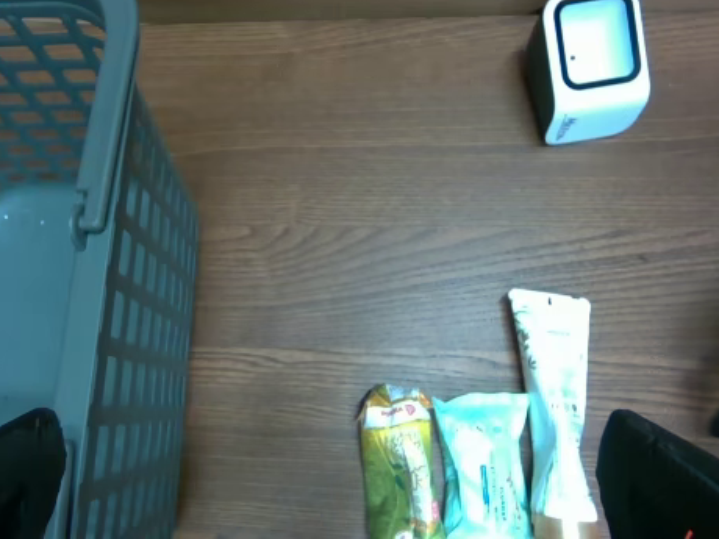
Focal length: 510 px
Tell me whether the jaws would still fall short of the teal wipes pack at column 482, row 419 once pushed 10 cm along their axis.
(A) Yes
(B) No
A
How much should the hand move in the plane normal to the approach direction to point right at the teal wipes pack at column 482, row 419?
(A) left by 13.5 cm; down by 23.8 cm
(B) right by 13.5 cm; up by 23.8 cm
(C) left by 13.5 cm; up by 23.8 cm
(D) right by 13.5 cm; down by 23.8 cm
D
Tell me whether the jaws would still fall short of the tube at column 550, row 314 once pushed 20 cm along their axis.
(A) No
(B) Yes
B
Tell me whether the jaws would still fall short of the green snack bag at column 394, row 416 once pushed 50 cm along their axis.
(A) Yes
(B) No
B
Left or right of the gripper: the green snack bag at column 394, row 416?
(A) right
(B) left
A
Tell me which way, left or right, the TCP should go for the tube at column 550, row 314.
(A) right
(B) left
A
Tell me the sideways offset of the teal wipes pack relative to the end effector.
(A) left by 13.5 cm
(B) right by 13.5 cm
B
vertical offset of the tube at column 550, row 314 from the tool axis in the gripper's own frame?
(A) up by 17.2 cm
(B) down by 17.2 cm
B
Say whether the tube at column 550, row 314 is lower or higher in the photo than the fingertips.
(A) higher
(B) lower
A
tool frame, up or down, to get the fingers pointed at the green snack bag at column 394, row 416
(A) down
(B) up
A
